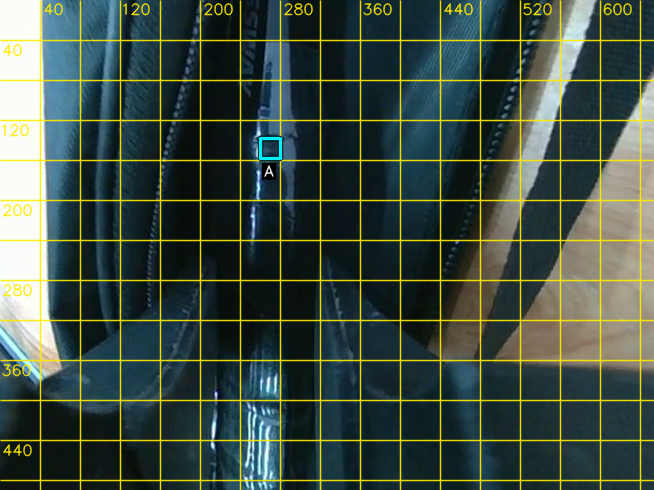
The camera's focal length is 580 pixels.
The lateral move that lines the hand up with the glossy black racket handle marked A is 0.7 centimetres to the right.
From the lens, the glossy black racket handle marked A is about 11.9 centimetres away.
